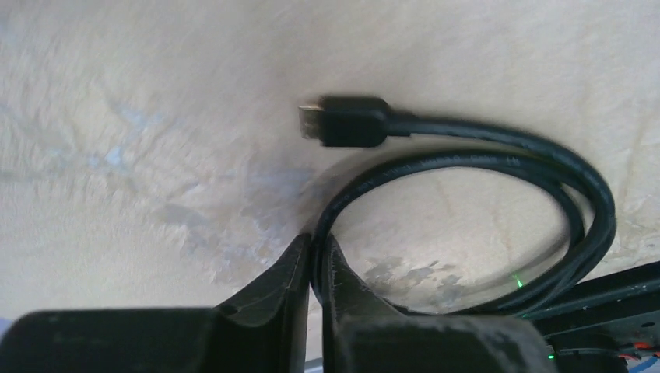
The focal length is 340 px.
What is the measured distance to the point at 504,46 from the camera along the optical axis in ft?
0.28

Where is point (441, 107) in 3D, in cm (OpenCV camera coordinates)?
(3.2, -2.4, 10.0)

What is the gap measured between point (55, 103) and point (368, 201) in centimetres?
10.7

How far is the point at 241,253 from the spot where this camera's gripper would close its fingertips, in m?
0.04

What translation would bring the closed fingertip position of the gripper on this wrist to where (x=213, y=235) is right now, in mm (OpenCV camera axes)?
(-46, -3, 1)

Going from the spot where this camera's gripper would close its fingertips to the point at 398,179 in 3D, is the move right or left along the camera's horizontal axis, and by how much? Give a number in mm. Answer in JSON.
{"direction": "right", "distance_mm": 31}

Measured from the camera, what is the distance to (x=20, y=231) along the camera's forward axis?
0.493 ft

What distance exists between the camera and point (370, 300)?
8.0 centimetres

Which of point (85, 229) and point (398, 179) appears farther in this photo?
point (85, 229)

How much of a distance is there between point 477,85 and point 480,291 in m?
0.13

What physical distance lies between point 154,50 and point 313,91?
4.4cm

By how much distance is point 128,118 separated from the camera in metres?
0.10

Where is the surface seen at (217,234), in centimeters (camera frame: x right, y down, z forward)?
(-5.2, 2.1, 14.9)

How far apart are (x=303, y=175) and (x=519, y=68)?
7.4cm

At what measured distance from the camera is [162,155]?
0.380 feet

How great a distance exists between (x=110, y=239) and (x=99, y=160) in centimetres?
5.3

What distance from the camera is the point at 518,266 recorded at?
0.533ft

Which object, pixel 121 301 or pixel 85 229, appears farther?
pixel 121 301

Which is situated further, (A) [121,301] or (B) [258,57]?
(A) [121,301]

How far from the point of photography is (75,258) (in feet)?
0.55

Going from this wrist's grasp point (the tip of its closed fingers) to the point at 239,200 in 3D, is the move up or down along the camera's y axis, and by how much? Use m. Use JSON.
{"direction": "up", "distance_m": 0.019}

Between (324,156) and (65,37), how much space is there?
7.8cm

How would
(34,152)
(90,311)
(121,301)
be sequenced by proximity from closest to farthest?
(90,311) < (34,152) < (121,301)

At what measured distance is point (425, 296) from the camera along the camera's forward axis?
18.7 cm

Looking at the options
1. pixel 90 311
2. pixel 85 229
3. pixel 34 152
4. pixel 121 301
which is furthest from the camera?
pixel 121 301

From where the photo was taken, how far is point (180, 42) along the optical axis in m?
0.09

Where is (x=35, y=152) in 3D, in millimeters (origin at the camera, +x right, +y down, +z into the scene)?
(-104, -12, 116)
